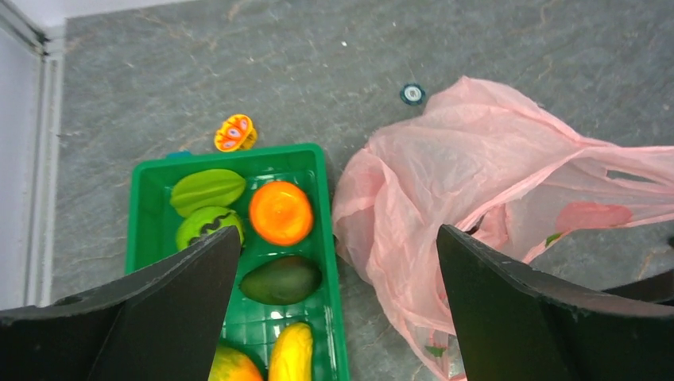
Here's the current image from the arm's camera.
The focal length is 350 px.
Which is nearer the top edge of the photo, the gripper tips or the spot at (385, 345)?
the gripper tips

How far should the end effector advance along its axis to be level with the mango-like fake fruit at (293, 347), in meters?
0.031 m

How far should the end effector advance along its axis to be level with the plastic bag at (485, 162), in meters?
0.174 m

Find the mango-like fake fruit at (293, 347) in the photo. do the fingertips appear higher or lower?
higher

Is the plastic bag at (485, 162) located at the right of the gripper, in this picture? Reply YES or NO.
YES

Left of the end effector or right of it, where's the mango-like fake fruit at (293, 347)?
left

